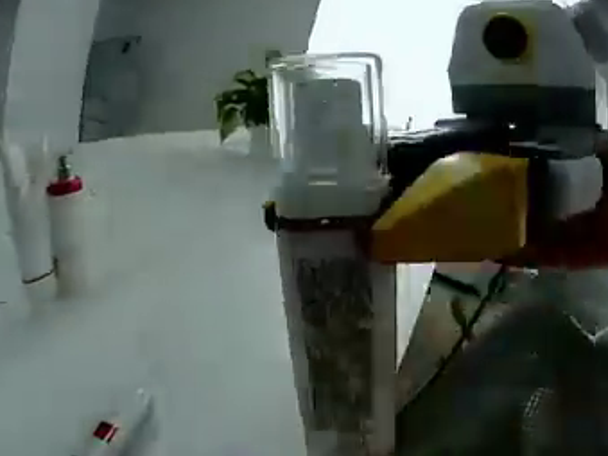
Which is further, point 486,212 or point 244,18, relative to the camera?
point 244,18

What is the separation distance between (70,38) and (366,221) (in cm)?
306.1

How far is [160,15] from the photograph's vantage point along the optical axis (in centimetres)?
276.5

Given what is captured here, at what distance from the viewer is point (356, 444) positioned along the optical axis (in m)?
0.094

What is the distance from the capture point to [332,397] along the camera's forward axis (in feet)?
0.303

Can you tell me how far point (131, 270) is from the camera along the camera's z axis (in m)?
0.446

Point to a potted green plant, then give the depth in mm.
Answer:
(244, 115), 1160 mm

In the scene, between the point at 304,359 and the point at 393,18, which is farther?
the point at 393,18

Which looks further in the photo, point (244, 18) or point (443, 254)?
point (244, 18)

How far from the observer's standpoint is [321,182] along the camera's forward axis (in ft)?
0.265

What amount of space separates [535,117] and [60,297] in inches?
17.83

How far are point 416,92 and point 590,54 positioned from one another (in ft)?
8.270

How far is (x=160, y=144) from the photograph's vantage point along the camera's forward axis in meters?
1.244

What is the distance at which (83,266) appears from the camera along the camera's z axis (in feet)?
1.260

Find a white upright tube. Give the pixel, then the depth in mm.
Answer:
(20, 210), 291 mm

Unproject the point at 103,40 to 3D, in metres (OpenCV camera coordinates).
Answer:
(-1.920, -1.892, 2.976)

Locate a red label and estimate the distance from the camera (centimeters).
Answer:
(104, 431), 19.6 centimeters

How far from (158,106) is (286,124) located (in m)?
3.303

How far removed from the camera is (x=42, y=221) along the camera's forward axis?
1.039ft

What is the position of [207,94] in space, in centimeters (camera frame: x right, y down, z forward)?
(-76.4, -107.8, 281.9)
